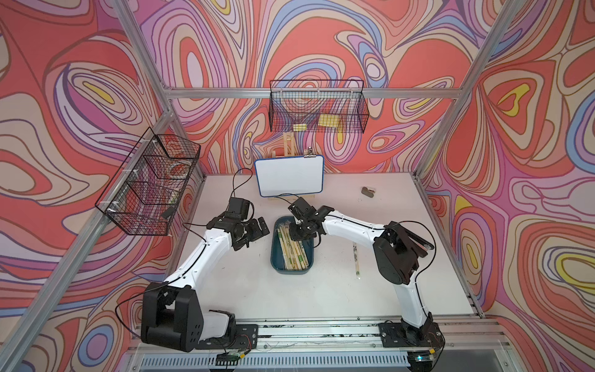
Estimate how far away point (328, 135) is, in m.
1.093
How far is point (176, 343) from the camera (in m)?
0.413
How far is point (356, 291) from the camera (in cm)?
85.7
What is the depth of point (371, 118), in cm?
102.4
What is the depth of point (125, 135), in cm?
73.0
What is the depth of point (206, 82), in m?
0.899
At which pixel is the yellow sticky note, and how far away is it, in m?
(327, 120), 0.912 m
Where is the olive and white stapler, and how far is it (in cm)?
(365, 191), 112.8 cm
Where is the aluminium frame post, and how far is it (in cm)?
(441, 133), 104.9 cm
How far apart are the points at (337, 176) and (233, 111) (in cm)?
62.6
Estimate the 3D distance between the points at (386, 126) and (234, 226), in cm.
85.1
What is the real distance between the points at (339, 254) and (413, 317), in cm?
36.2
